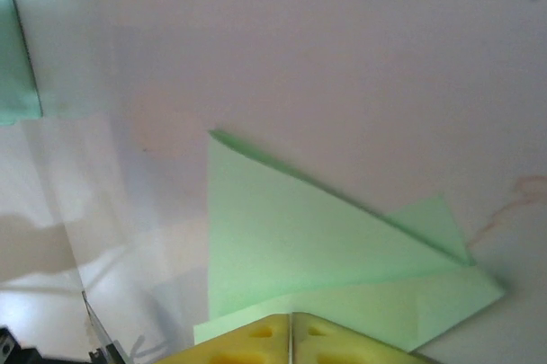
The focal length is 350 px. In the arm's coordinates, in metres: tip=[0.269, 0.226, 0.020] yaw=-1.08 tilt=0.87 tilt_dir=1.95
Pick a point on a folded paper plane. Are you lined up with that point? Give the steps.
Folded paper plane: pixel (297, 232)
Spot straight below the gripper: (311, 319)
Gap right in the picture ≈ -0.006 m
Gap up in the picture ≈ 0.025 m
Picture right, in the arm's axes = (cos(yaw), sin(yaw)) = (cos(-1.08), sin(-1.08)) = (0.471, -0.882)
Picture up, in the arm's axes = (-sin(yaw), cos(yaw)) = (0.882, 0.471)
Move = gap right · picture right + gap up · picture up = -0.006 · (0.471, -0.882) + 0.025 · (0.882, 0.471) = (0.019, 0.017) m
New position = tip + move = (0.269, 0.226) + (0.019, 0.017) = (0.288, 0.243) m
Length of the move = √(0.019² + 0.017²) = 0.025 m
Lined up (within 0.02 m)? 0.025 ≥ 0.02, so no
